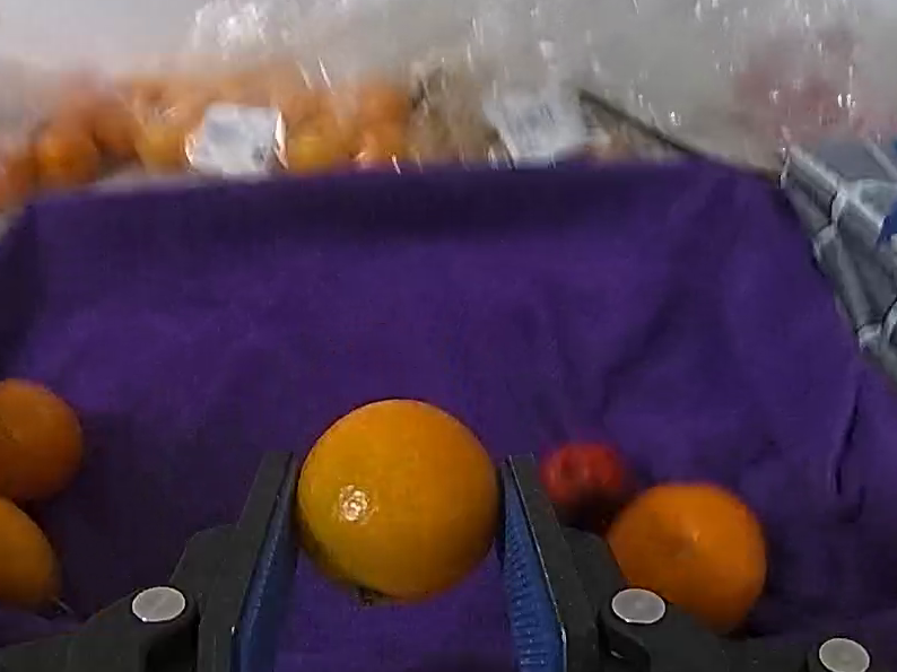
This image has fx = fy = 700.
Can I get the width of the yellowish fruit located at column 394, row 489?
A: 2 centimetres B: 3 centimetres
B
Next, the distance between the small red fruit located at column 583, row 474 and the yellowish fruit located at column 394, row 489.
A: 9 centimetres B: 15 centimetres C: 25 centimetres D: 43 centimetres
A
